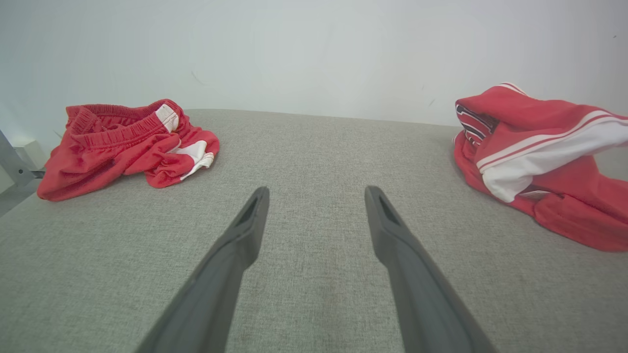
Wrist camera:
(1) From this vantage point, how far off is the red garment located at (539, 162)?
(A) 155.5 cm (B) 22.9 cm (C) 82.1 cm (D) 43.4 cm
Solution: B
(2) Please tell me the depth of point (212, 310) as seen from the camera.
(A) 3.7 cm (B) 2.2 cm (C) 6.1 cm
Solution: C
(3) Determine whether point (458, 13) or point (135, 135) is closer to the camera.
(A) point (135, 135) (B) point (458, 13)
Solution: A
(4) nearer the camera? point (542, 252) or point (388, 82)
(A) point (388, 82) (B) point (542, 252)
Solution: B
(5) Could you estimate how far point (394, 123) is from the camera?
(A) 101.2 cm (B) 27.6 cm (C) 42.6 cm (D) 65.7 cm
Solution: C
